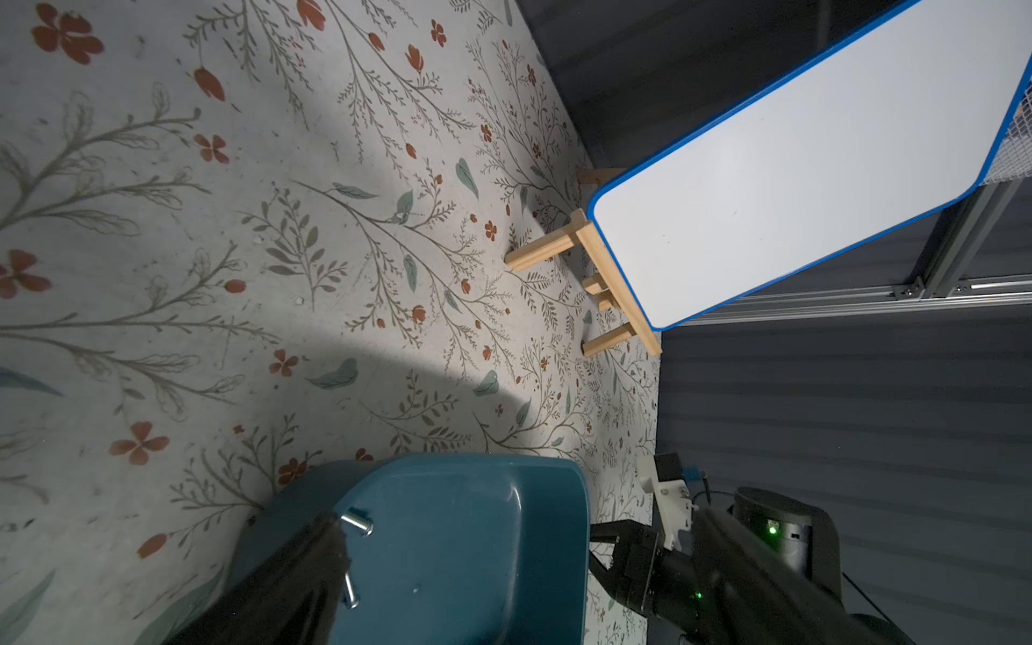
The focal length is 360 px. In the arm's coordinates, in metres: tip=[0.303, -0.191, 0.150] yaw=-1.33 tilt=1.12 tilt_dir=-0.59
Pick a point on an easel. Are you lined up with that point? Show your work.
Easel: pixel (607, 285)
Spot straight below the gripper: (358, 489)
Error right in the image ≈ 0.223 m
Error up in the image ≈ 0.120 m
Image right, in the arm's axes = (cos(yaw), sin(yaw)) = (cos(-1.33), sin(-1.33)) = (0.238, -0.971)
Image up, in the arm's axes = (-sin(yaw), cos(yaw)) = (0.971, 0.238)
Move = error right · image right + error up · image up = 0.223 · (0.238, -0.971) + 0.120 · (0.971, 0.238) = (0.170, -0.188) m
New position = tip + move = (0.303, -0.191) + (0.170, -0.188) = (0.473, -0.379) m
Distance to move = √(0.170² + (-0.188)²) = 0.253 m
Lined up (within 0.02 m)? 0.253 ≥ 0.02, so no
